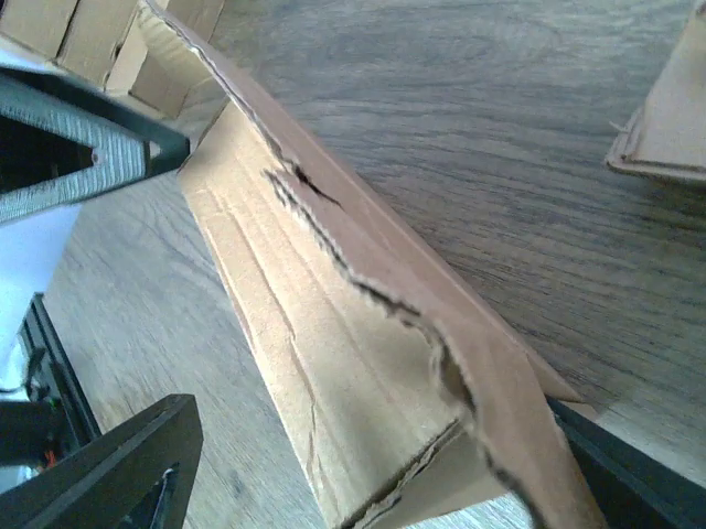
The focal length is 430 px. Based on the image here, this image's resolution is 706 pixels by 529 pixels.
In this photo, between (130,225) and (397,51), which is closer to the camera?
(397,51)

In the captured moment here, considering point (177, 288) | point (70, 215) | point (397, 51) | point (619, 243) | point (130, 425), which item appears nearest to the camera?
point (130, 425)

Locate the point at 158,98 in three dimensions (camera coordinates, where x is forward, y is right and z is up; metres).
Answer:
(0.460, -0.207, 0.179)

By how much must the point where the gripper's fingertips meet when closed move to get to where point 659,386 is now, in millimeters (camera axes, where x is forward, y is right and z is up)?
(47, 101, -6)

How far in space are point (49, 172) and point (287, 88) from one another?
188 millimetres

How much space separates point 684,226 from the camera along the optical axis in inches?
5.87

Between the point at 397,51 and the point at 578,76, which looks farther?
the point at 397,51

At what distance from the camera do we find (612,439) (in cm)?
7.0

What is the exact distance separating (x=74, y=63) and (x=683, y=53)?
0.57 metres

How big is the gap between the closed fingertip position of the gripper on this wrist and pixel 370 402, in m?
0.01

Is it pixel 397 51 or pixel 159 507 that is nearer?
pixel 159 507

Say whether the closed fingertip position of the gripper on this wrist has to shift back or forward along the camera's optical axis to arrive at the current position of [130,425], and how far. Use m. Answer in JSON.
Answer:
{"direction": "back", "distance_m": 0.019}

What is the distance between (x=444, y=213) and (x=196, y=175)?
0.12 m

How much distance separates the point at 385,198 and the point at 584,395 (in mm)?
139

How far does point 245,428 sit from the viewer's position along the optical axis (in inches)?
10.60

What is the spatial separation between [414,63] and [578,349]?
0.617ft

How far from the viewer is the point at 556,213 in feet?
0.59

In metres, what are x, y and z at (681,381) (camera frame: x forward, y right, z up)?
(0.139, 0.108, -0.038)

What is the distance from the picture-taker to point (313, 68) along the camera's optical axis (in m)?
0.33

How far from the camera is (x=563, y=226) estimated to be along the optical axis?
0.578 feet

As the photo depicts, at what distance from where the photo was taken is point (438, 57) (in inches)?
9.70

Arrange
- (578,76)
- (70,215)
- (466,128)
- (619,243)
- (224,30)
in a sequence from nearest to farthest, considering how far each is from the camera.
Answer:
(619,243)
(578,76)
(466,128)
(224,30)
(70,215)

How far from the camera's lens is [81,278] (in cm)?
54.5

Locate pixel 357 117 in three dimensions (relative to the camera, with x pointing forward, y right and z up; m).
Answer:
(0.278, 0.005, 0.095)

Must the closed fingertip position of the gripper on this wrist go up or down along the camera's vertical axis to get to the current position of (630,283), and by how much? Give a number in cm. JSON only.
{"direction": "up", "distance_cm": 2.7}

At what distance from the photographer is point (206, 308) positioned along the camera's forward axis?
1.096ft

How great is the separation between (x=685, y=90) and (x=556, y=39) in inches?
2.95
